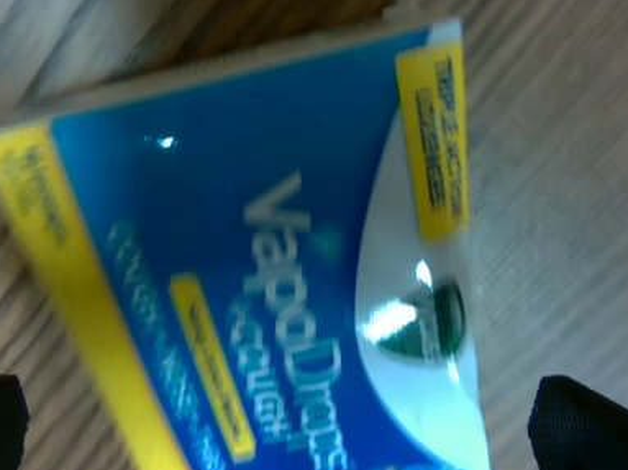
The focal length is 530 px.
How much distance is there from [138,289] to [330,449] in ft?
0.196

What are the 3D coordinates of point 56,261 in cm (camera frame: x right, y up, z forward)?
(-4.7, -0.5, 9.3)

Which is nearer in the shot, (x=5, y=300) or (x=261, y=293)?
(x=261, y=293)

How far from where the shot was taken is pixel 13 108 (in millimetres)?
105

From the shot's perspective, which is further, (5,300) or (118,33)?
(5,300)

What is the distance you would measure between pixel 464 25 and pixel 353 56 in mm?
41

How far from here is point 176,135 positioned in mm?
87

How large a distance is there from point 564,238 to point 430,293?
57mm

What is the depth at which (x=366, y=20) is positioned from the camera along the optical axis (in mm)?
110

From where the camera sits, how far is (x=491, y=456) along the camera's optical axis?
18.1cm

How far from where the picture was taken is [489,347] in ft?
0.521

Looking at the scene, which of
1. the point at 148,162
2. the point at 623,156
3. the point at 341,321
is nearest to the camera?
the point at 148,162

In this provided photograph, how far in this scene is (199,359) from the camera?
0.107 m

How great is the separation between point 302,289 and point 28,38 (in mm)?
73

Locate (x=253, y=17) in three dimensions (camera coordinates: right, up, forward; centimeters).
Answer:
(-1.2, 4.4, 10.6)

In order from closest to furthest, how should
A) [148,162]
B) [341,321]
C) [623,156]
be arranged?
[148,162]
[341,321]
[623,156]

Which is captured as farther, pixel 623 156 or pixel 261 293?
pixel 623 156

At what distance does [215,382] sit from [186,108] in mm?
57

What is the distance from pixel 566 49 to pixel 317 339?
0.085 metres

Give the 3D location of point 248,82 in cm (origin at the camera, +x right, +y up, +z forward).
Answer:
(-1.1, 2.5, 8.5)

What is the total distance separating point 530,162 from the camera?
13.3 cm

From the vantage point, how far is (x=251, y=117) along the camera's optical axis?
3.45 inches

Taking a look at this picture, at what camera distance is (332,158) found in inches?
3.65
